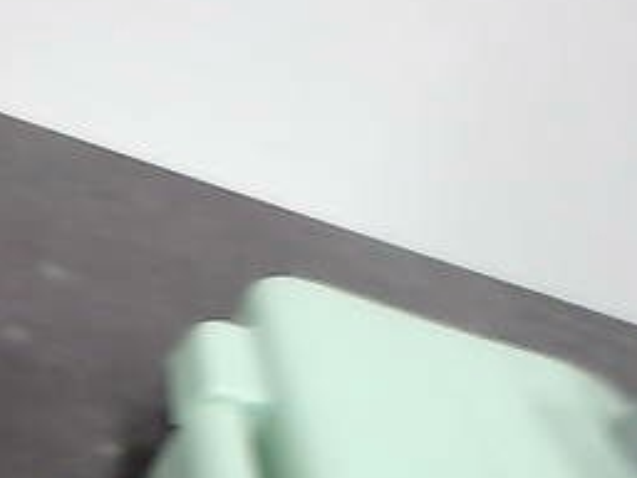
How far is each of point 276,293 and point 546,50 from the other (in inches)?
15.76

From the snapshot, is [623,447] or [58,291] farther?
[58,291]

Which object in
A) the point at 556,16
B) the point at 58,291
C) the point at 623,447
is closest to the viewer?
the point at 623,447

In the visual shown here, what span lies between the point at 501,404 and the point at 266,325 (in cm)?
8.8

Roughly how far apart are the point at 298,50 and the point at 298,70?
0.01 metres

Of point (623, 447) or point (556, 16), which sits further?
point (556, 16)

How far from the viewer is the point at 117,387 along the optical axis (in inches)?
18.58

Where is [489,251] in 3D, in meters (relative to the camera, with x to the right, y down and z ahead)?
(0.118, 0.010, 0.815)

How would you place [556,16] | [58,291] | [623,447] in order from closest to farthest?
[623,447] → [58,291] → [556,16]

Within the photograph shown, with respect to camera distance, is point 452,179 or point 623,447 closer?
point 623,447

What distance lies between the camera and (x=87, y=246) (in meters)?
0.58

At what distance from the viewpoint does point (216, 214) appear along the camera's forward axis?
704mm

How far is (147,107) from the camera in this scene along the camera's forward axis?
0.72m

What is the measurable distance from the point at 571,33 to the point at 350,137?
0.15 metres

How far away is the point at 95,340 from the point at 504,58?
36.5 cm

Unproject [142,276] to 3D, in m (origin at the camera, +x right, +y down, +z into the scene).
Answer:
(-0.091, 0.019, 0.581)

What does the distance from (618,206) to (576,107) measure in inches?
3.36

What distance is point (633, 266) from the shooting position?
0.84 meters

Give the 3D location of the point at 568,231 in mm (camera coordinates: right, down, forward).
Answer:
(172, -3, 819)

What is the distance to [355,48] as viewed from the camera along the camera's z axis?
0.73 m

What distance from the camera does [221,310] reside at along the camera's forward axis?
0.58 m

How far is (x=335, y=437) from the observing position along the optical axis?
0.33m

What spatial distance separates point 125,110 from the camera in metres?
0.72
